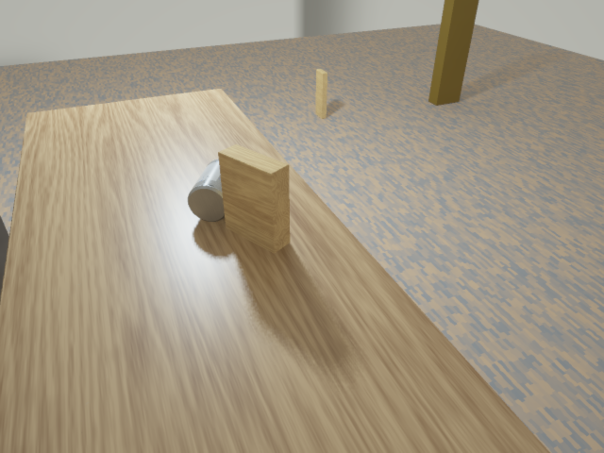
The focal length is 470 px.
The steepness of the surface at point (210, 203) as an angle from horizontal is 90°.
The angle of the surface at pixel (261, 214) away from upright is 0°.
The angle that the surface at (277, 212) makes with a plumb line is 0°.
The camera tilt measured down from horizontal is 34°.
